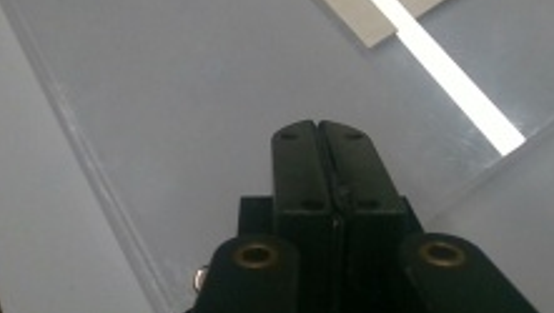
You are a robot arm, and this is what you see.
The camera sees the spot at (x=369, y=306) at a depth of 8 cm.
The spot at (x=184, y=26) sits 18 cm from the camera.
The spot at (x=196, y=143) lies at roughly 16 cm from the camera.
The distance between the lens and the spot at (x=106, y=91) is 17 cm.
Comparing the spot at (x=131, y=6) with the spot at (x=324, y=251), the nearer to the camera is the spot at (x=324, y=251).
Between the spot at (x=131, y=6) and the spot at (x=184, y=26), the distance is 2 cm.
